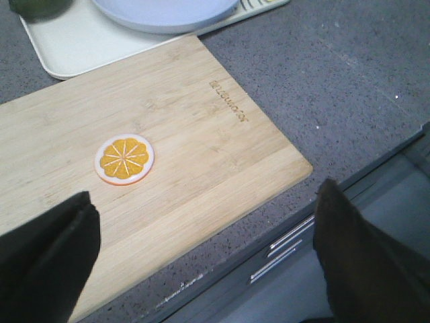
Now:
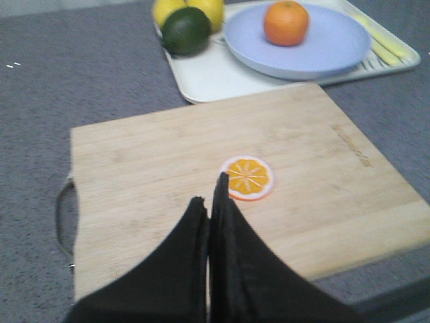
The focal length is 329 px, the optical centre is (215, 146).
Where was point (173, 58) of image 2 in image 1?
[30, 23]
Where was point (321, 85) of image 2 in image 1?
[199, 35]
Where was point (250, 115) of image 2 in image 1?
[125, 84]
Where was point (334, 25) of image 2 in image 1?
out of view
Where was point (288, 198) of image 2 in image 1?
[169, 171]
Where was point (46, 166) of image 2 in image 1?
out of view
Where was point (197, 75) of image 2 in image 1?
[62, 42]
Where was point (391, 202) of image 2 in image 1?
[264, 154]
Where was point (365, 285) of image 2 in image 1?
[244, 239]
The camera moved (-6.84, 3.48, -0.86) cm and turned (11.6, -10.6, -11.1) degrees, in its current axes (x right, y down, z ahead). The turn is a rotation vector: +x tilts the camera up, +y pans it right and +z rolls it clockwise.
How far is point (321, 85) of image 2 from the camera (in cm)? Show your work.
Match in image 1: (199, 35)
Lens distortion: small
With the camera's turn undone = (199, 35) rotated by (-11.6, 10.6, 11.1) degrees = (274, 109)
Shift in x = 274 - 321 = -47 px
Pixels from centre = 274 - 215 = 59 px
Depth = (focal length · move right - pixels from centre · move ahead) / shift = (329 · (-6.84) - 59 · (-0.86)) / (-47) = (-2250.36 - (-50.74)) / (-47) = -2199.62 / (-47) = 46.8 cm
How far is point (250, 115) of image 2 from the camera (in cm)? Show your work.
Match in image 1: (125, 84)
Lens distortion: small
With the camera's turn undone = (125, 84) rotated by (-11.6, 10.6, 11.1) degrees = (195, 142)
Shift in x = 195 - 250 = -55 px
Pixels from centre = 195 - 215 = -20 px
Depth = (focal length · move right - pixels from centre · move ahead) / shift = (329 · (-6.84) - (-20) · (-0.86)) / (-55) = (-2250.36 - 17.2) / (-55) = -2267.56 / (-55) = 41.2 cm
